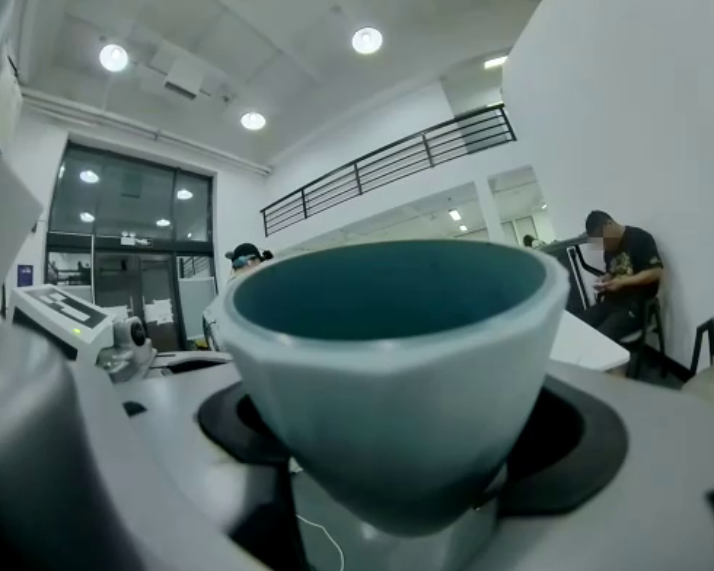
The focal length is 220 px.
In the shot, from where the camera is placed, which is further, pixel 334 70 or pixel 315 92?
pixel 315 92

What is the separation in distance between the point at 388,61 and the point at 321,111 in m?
2.00

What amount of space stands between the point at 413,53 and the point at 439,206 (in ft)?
11.36

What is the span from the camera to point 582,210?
138.2cm

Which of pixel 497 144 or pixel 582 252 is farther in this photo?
pixel 497 144

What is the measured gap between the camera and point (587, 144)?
0.93 m

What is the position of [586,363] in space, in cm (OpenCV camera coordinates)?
(62.5, 25.8, 41.4)

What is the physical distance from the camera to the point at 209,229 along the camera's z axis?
519.3 centimetres

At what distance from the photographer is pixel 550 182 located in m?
1.90

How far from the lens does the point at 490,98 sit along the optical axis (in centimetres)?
327.5

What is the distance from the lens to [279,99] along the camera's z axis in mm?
4142

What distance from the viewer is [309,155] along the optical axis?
5152 mm

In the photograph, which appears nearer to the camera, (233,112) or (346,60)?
(346,60)

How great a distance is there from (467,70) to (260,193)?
6.47 metres

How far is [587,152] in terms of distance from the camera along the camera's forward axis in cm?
96.8

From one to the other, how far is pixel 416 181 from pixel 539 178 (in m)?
2.07

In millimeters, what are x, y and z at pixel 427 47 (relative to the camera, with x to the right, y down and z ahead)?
(1193, -4748, 2701)
